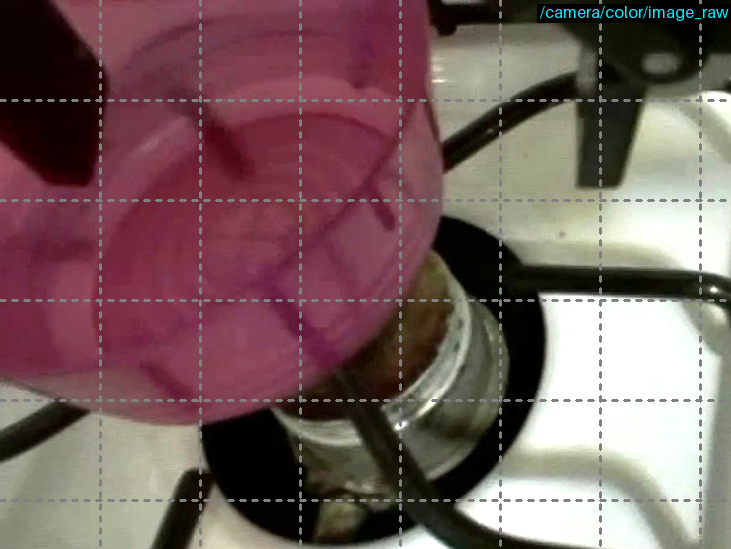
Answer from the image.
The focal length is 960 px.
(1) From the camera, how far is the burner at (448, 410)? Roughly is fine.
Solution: 0.25m
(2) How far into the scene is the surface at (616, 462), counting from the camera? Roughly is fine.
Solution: 0.22m
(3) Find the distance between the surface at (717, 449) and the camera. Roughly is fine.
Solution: 0.21m
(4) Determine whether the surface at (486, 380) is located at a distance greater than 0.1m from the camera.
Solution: Yes
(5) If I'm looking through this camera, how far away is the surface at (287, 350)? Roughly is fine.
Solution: 0.18m
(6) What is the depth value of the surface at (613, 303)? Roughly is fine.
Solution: 0.25m
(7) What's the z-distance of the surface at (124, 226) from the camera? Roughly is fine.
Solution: 0.23m
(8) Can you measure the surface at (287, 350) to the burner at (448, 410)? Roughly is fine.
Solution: 0.08m
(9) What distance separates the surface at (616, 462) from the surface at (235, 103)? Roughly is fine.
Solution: 0.12m
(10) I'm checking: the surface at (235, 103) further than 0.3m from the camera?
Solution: No
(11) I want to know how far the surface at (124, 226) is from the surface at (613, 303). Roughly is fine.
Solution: 0.12m
